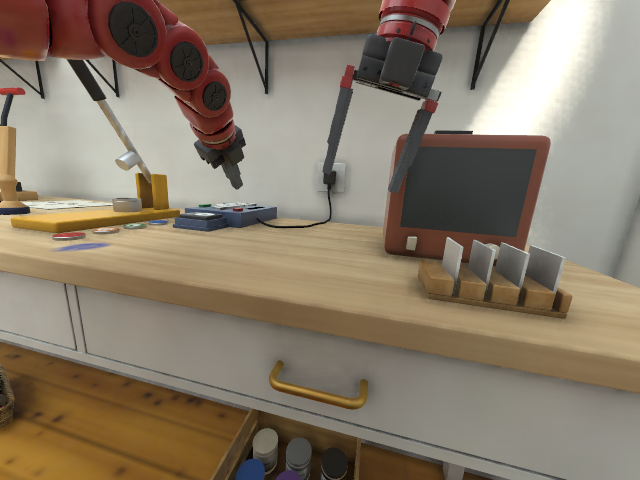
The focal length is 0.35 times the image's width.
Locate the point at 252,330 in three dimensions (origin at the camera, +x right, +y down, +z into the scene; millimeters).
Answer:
(-73, 98, 264)

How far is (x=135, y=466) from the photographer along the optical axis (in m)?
0.759

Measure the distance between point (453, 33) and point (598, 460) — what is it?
0.796 meters

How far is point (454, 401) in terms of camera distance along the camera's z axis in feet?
0.745

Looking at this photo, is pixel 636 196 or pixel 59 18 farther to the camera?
pixel 636 196

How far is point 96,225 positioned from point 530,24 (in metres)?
1.025

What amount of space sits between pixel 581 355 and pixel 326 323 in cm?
19.4

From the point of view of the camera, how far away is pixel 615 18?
52.5 centimetres

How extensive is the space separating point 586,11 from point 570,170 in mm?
337

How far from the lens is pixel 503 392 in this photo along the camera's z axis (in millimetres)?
215

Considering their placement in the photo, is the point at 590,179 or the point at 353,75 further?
the point at 590,179

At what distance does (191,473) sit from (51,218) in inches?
32.41

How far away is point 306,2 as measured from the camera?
21.21 inches

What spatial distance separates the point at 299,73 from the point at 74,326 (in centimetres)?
74.5

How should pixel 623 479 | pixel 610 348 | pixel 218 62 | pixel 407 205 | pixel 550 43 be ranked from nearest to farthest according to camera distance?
pixel 610 348, pixel 623 479, pixel 407 205, pixel 550 43, pixel 218 62

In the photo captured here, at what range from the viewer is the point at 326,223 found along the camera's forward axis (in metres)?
0.706

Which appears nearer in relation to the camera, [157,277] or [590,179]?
[157,277]

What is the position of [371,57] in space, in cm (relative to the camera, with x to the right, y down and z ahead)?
(5.4, -19.2, 25.6)

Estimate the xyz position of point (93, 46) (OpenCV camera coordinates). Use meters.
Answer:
(-0.204, -0.174, 0.219)

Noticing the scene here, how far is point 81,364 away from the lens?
114.6cm

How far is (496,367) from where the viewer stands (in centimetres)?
21.2

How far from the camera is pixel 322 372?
25.4 centimetres

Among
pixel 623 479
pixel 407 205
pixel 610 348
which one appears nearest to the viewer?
pixel 610 348
